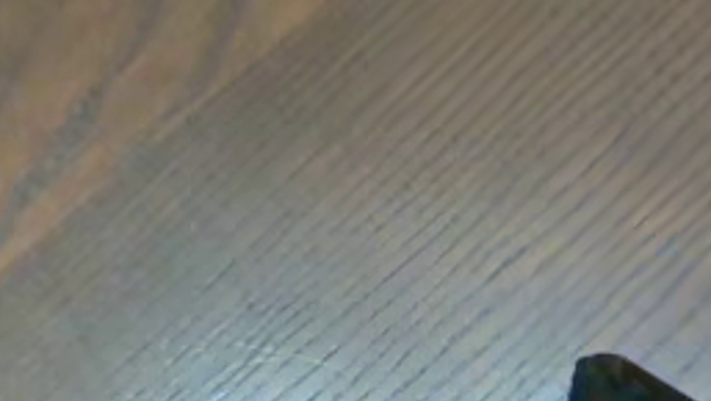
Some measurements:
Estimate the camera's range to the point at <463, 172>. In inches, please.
~10.2 inches

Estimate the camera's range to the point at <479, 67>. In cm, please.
~25.3 centimetres

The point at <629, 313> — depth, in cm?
~26.7 centimetres

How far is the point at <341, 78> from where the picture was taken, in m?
~0.252 metres

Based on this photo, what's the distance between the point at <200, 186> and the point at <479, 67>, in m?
~0.084 metres

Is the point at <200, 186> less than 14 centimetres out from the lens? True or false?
false

